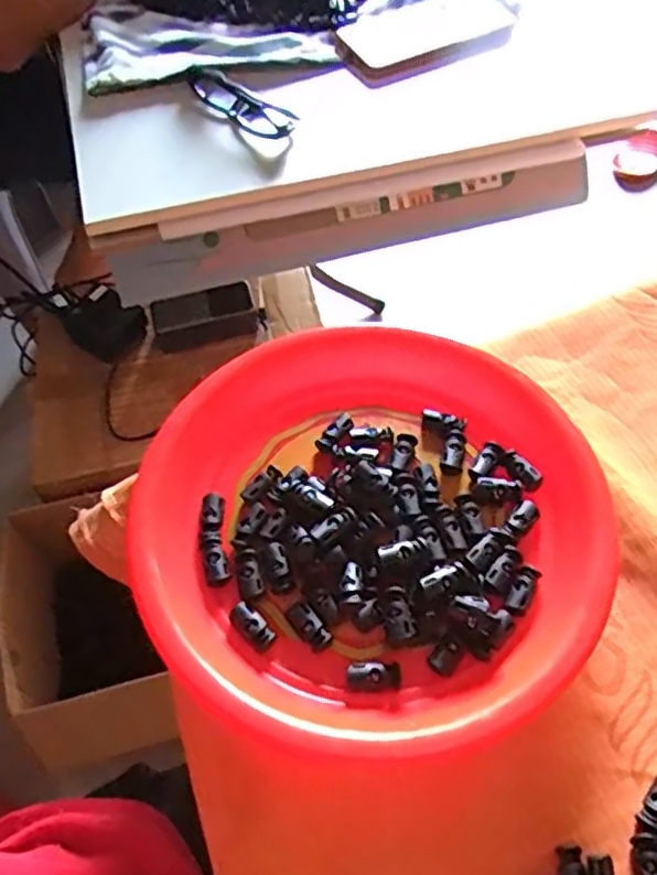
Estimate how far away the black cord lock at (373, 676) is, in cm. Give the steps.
Endpoints: (345, 676), (401, 676)
Real span ≈ 2.8 cm
Span in pixels = 401 − 345 = 56 px
Focal length ≈ 700 px
Distance from the camera = focal length × real span ÷ span in pixels = 700 × 2.8 ÷ 56 = 35.0 cm
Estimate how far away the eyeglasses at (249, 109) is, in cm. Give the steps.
Endpoints: (187, 75), (291, 134)
Real span ≈ 10.7 cm
Span in pixels = √((291 − 187)² + (134 − 75)²) = 120 px
Distance from the camera = focal length × real span ÷ span in pixels = 700 × 10.7 ÷ 120 = 62.4 cm
